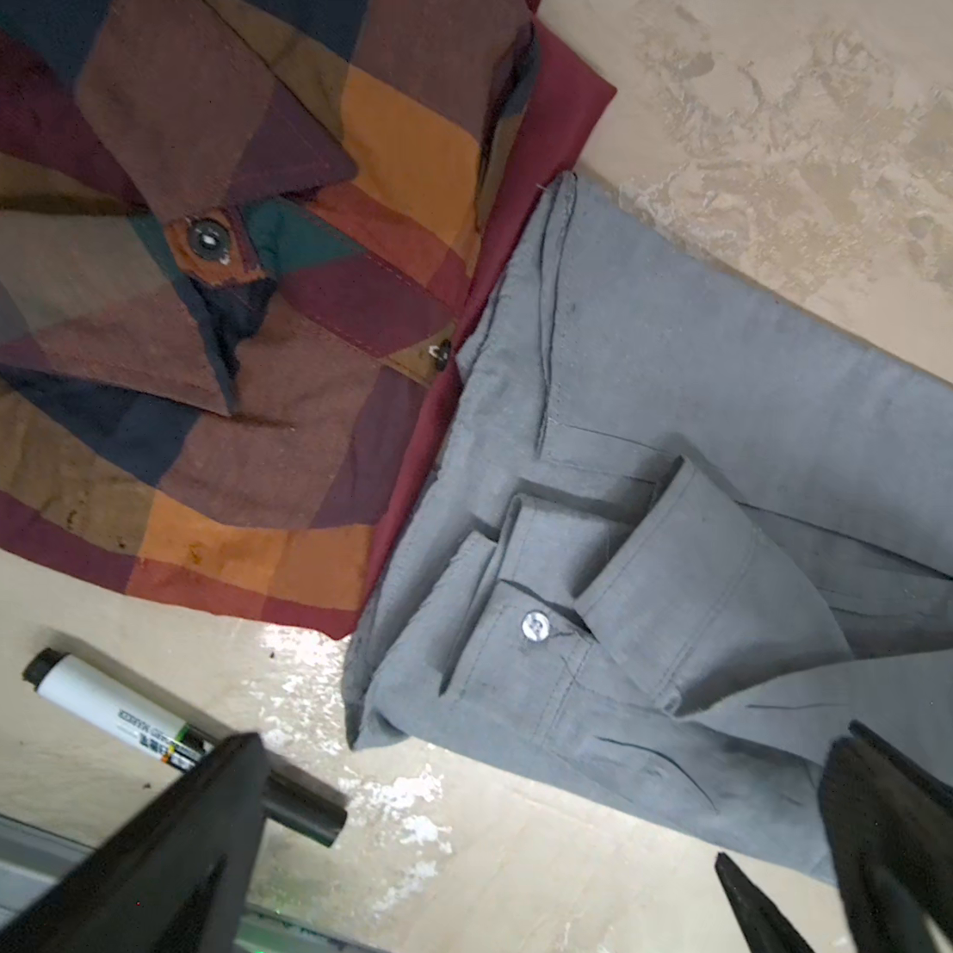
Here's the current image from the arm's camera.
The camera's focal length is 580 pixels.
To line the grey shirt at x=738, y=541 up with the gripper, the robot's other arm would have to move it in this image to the left.
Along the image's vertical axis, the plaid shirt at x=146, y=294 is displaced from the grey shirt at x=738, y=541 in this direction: up.
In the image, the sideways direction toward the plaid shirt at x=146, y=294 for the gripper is left.
